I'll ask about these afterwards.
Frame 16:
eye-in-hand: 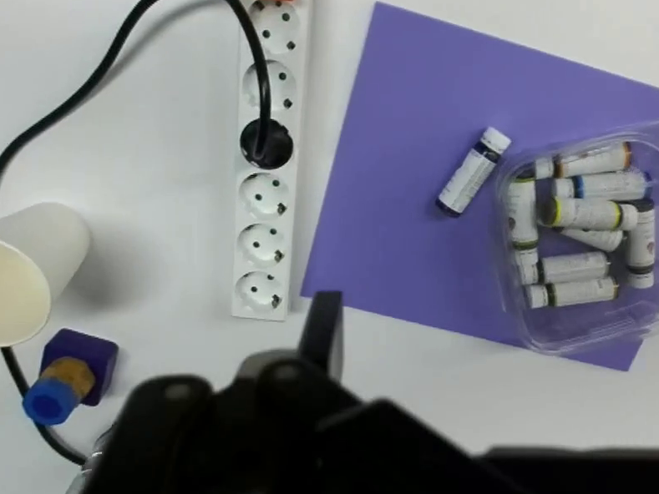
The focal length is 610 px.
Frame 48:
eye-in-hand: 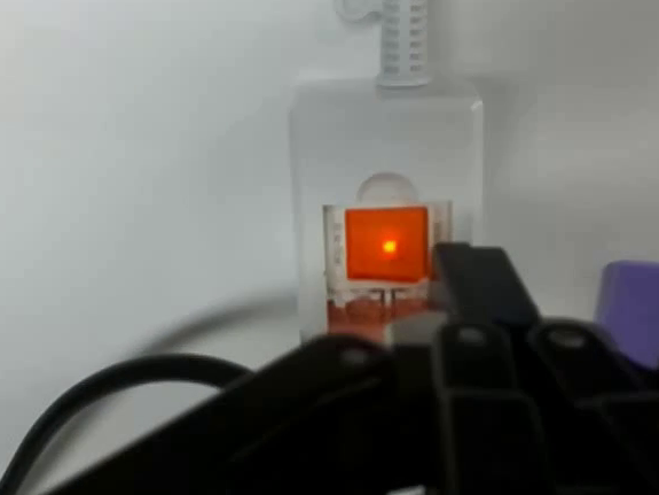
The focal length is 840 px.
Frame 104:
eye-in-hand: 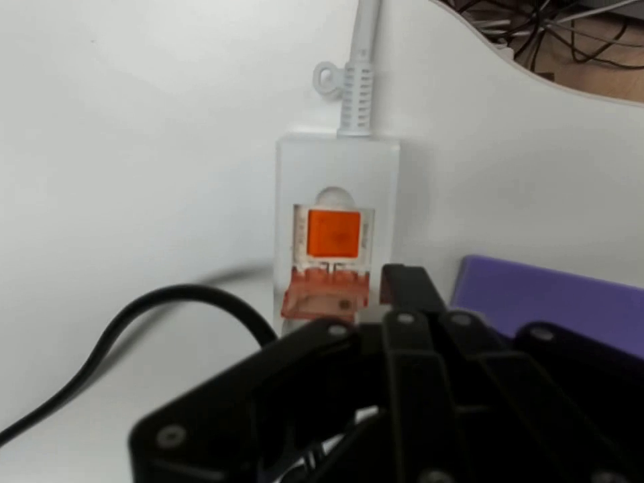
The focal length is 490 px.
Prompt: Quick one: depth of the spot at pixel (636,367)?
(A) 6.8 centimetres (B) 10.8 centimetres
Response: B

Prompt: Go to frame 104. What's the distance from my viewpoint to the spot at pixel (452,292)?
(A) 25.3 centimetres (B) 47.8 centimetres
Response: A

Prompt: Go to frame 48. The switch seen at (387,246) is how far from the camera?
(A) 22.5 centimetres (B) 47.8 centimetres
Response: A

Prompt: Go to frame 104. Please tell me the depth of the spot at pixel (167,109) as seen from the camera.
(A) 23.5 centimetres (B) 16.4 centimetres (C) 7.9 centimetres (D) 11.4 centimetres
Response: A

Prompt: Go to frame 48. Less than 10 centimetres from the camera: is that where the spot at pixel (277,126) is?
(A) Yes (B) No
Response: B

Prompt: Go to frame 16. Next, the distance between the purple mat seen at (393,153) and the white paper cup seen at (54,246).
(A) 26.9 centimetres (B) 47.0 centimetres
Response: A

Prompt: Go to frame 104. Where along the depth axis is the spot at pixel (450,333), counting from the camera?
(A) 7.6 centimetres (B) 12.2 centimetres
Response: B

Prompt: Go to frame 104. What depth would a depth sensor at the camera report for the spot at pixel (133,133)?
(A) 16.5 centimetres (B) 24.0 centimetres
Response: B

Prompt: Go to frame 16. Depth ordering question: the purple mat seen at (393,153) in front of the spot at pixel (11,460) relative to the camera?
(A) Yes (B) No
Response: A

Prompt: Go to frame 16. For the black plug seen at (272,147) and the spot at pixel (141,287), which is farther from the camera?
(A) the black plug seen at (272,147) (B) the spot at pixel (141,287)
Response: B

